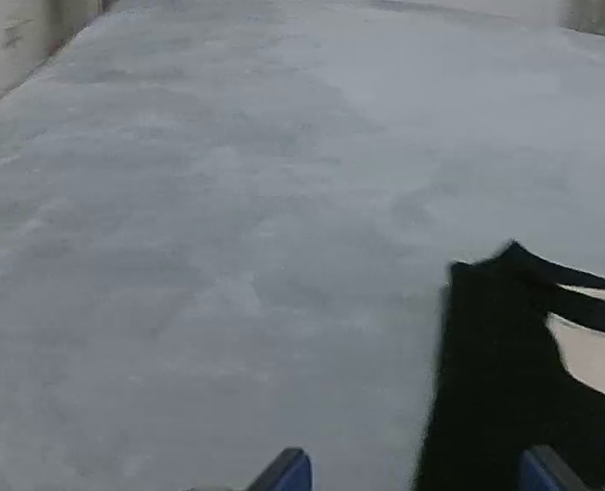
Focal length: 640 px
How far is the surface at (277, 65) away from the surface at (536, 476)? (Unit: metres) approx. 0.704 m
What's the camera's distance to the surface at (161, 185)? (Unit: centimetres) approx. 43.9 cm
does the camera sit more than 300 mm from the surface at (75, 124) yes
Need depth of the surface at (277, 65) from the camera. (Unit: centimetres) approx. 76.7 cm
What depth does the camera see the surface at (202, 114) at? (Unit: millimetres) approx. 586 mm
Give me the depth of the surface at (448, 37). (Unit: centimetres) approx. 102.1 cm
